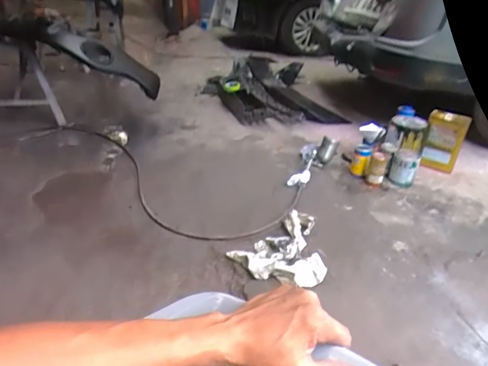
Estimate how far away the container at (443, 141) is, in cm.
176.7
